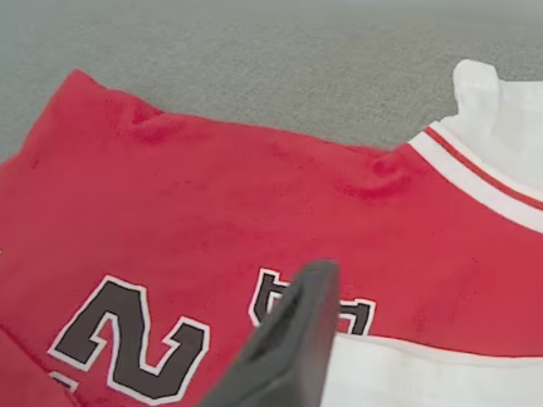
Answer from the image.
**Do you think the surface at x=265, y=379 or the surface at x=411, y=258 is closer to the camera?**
The surface at x=265, y=379.

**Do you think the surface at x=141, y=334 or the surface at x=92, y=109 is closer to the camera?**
The surface at x=141, y=334.

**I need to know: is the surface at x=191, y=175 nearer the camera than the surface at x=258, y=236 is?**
No.

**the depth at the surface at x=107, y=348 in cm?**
Approx. 30.5 centimeters.

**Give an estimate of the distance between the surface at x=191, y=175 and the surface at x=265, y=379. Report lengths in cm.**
Approx. 27.0 centimeters.

